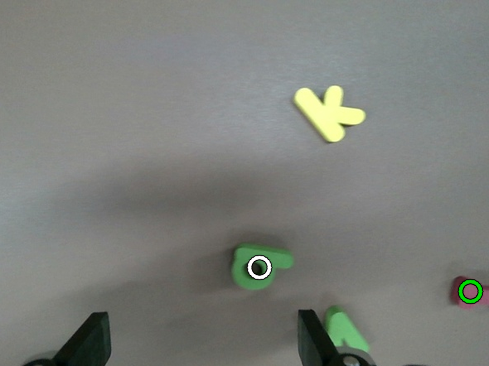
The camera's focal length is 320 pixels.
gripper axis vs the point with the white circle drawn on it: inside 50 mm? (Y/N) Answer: Y.
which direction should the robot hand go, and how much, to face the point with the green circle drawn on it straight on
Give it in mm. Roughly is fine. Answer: Right by 146 mm, then up by 7 mm.
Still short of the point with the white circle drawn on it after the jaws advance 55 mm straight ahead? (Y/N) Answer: N.
